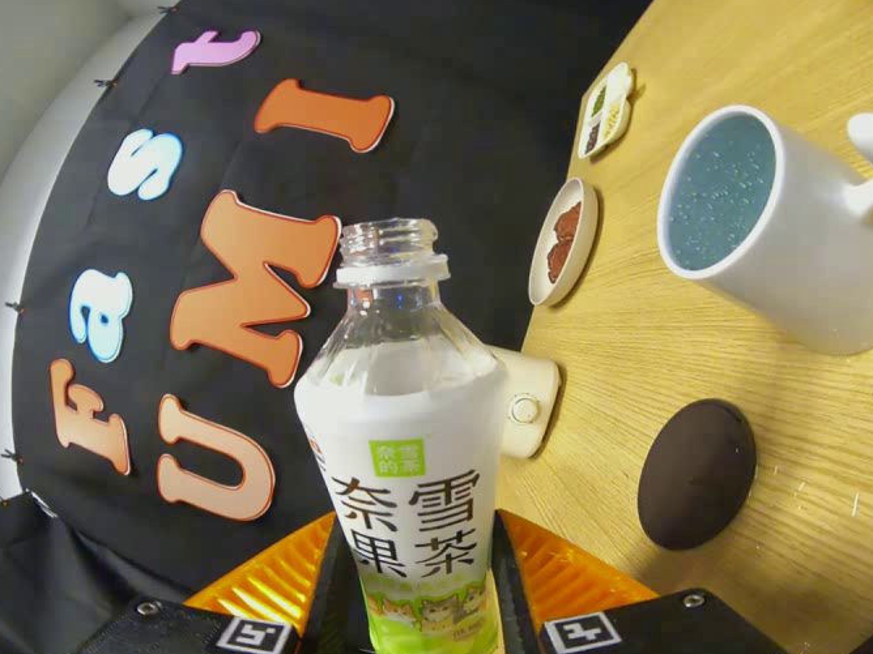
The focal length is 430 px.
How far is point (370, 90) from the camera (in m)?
0.756
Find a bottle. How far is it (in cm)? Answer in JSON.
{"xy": [401, 381], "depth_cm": 9.7}
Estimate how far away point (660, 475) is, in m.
0.251
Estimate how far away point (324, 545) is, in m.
0.118
